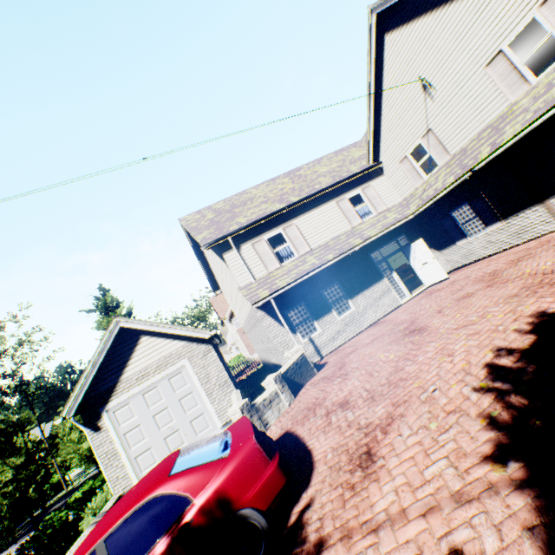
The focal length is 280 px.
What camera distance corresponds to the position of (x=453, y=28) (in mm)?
9672

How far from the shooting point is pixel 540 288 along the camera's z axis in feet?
17.9

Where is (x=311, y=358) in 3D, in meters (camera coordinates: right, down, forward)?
(1.50, 3.55, 12.16)

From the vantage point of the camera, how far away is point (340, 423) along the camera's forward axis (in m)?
4.96

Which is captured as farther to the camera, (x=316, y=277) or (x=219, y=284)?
(x=219, y=284)

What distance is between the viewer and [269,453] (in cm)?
390

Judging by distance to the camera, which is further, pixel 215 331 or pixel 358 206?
pixel 358 206

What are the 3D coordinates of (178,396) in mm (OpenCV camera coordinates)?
(-3919, 4706, 10953)

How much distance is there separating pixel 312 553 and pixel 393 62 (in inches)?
629

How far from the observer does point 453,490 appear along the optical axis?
8.67 feet

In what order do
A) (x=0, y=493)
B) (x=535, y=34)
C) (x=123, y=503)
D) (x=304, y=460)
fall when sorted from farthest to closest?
1. (x=0, y=493)
2. (x=535, y=34)
3. (x=304, y=460)
4. (x=123, y=503)

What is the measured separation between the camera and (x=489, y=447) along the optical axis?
277 cm

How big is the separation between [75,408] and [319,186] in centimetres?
1424

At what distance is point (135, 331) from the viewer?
11258 mm

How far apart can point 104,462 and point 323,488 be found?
996 cm

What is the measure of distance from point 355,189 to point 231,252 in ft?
24.8

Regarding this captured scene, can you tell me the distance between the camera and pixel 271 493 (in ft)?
11.9

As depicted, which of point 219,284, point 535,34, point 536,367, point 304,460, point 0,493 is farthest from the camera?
point 219,284

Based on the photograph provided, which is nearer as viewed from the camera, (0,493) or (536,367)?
(536,367)

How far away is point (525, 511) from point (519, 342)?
2.73m

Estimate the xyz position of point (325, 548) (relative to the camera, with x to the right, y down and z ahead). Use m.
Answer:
(0.52, 2.93, 3.00)

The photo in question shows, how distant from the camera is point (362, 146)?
20.2 m

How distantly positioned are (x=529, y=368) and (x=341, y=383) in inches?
159
